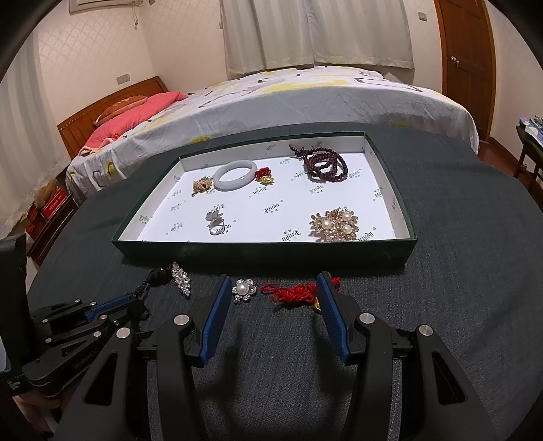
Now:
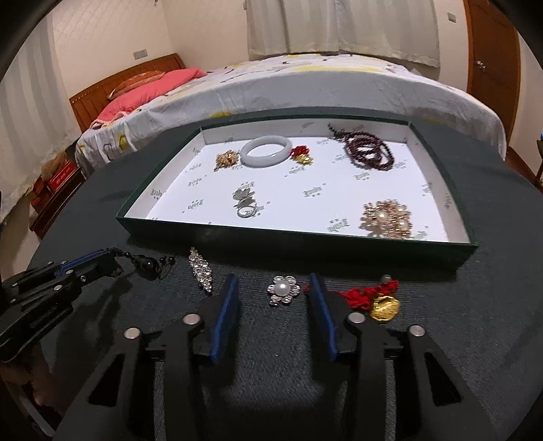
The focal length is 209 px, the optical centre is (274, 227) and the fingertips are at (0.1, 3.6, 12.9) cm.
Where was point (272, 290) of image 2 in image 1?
[235, 291]
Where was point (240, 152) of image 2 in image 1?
[213, 177]
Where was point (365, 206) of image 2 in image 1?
[312, 216]
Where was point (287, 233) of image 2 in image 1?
[248, 245]
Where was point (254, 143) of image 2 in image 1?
[225, 168]
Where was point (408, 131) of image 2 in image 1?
[364, 141]
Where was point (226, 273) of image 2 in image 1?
[201, 281]
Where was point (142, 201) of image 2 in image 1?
[132, 226]
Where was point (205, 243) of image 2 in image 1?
[183, 258]
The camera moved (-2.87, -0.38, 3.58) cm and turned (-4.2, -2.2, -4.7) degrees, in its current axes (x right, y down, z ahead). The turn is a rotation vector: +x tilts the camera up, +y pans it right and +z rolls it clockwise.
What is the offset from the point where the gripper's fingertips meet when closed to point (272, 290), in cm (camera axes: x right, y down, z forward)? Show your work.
In image 1: (235, 291)
Lens distortion: too large to triangulate
Depth by eye ≈ 13.6 cm
Right of the camera = (x − centre x) × depth ÷ focal length = (272 − 274) × 13.6 ÷ 209 = -0.1 cm
Down from the camera = (y − centre y) × depth ÷ focal length = (290 − 227) × 13.6 ÷ 209 = 4.1 cm
Offset = (right, down, depth) − fingertips = (-0.1, 4.1, 13.6) − (0.1, 3.6, 12.9) = (-0.2, 0.5, 0.7) cm
Is that point where the fingertips would close? maybe
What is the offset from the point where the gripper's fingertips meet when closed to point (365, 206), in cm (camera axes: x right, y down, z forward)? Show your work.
In image 1: (312, 216)
Lens distortion: too large to triangulate
Depth by eye ≈ 16.1 cm
Right of the camera ≈ 7.5 cm
Down from the camera ≈ -1.8 cm
Offset = (right, down, depth) − fingertips = (7.5, -1.8, 16.1) − (0.1, 3.6, 12.9) = (7.4, -5.4, 3.2) cm
Is that point where the fingertips would close? no
